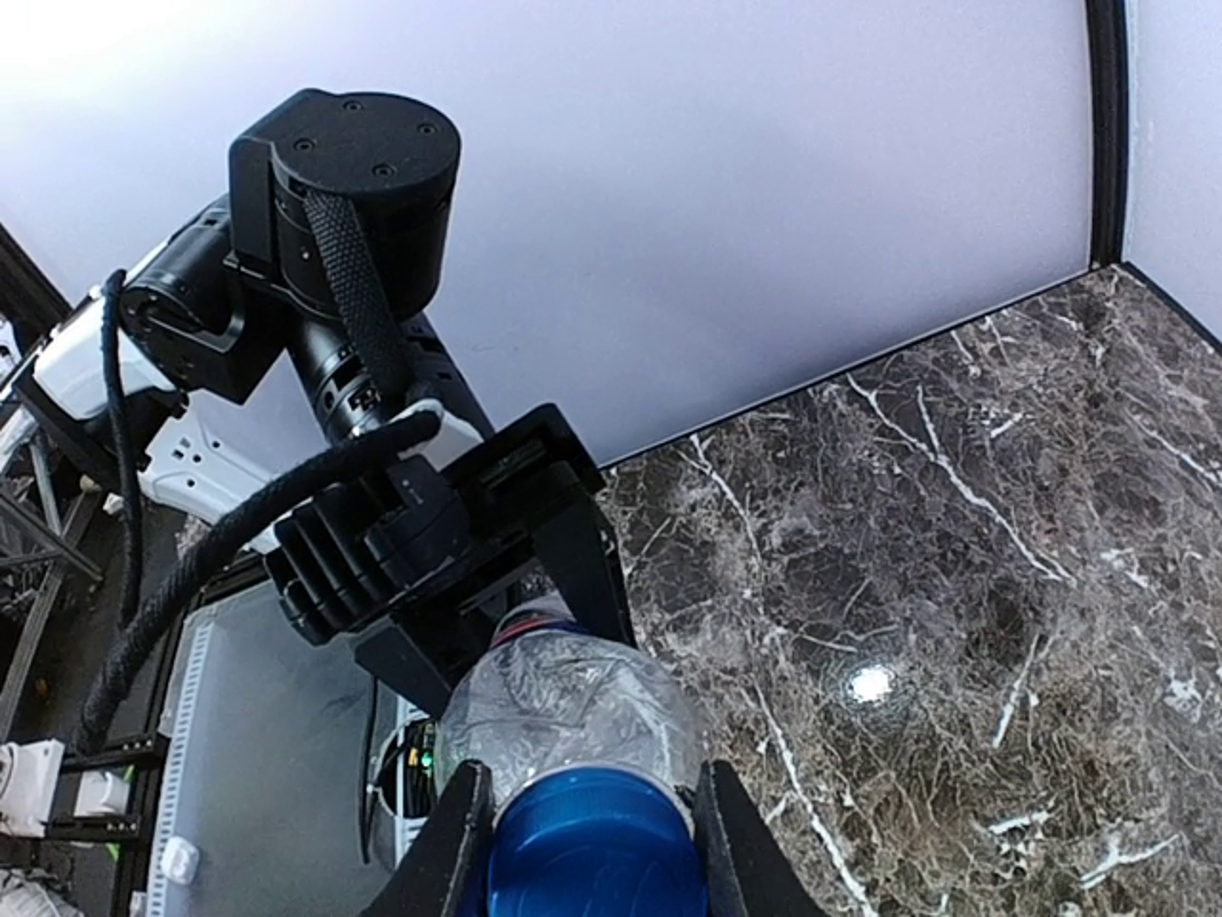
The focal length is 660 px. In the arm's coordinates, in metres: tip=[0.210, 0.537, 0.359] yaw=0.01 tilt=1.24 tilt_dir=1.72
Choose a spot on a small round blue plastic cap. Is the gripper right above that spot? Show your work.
Small round blue plastic cap: at (592, 841)
Going straight down, the gripper lands at: (595, 791)
Gap right in the picture ≈ 0.005 m
Gap up in the picture ≈ -0.011 m
Picture right, in the arm's axes = (cos(yaw), sin(yaw)) = (cos(0.01), sin(0.01)) = (1.000, 0.010)
Picture up, in the arm's axes = (-sin(yaw), cos(yaw)) = (-0.010, 1.000)
Move = gap right * picture right + gap up * picture up = 0.005 * (1.000, 0.010) + (-0.011) * (-0.010, 1.000) = (0.005, -0.011) m
Target = tip + move = (0.210, 0.537) + (0.005, -0.011) = (0.215, 0.526) m
Distance to move = sqrt(0.005^2 + (-0.011)^2) = 0.012 m
Lined up (within 0.02 m)? 0.012 < 0.02, so yes
